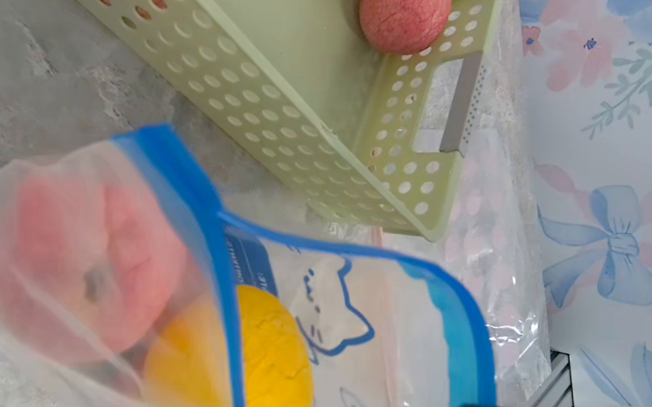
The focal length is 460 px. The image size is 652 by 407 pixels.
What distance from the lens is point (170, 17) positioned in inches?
7.24

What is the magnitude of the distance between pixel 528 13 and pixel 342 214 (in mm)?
491

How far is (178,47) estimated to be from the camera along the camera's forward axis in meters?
0.20

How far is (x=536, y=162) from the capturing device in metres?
0.69

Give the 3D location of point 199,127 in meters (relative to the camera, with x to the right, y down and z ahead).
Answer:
(-0.075, -0.042, 0.257)

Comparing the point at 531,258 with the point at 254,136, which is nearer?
the point at 254,136

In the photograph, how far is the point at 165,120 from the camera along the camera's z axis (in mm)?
239

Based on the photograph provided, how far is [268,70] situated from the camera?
194 millimetres

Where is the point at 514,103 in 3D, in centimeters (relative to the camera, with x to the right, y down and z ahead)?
(21.7, -11.3, 59.1)

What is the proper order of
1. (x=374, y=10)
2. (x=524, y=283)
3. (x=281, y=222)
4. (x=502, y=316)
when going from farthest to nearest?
(x=524, y=283)
(x=502, y=316)
(x=374, y=10)
(x=281, y=222)

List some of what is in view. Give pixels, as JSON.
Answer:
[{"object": "blue label strip", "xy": [247, 266]}, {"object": "zip-top bag", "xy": [399, 356]}]

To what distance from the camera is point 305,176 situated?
28.4cm

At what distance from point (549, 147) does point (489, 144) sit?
0.18m

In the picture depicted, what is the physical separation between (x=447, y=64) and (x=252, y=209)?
0.20m

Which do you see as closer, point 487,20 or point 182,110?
point 182,110

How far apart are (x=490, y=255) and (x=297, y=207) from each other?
11.32 inches

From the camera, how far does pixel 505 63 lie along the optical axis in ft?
1.88

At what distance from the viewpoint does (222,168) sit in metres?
0.27
